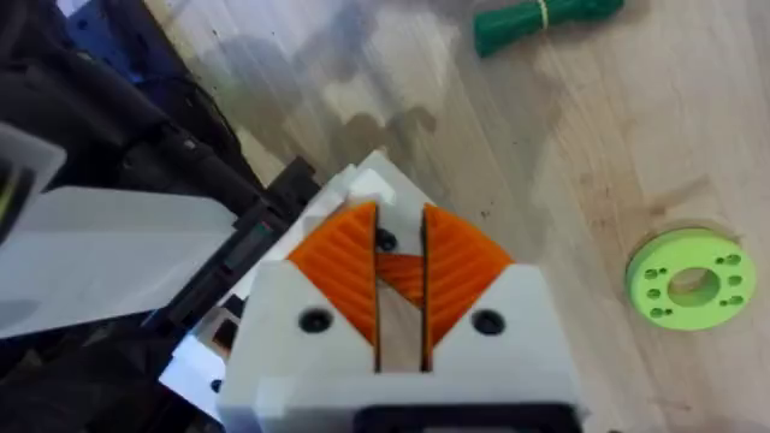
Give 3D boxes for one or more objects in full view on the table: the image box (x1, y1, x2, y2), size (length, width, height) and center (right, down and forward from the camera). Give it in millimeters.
lime green round disc: [626, 229, 756, 331], [95, 88, 21], [251, 50, 366] mm

